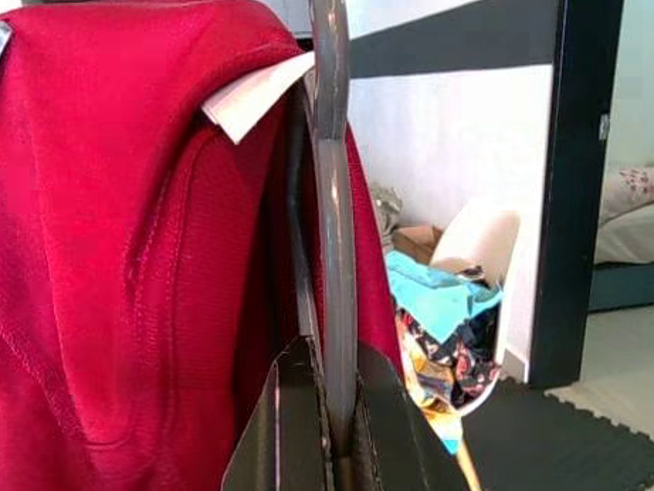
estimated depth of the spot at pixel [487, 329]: 100.4cm
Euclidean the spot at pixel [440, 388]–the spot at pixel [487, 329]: 13.2cm
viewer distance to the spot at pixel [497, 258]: 104.0cm
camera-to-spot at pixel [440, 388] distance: 96.7cm
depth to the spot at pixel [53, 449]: 18.9cm
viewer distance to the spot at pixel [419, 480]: 6.9cm
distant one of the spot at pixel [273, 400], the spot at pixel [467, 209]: the spot at pixel [467, 209]
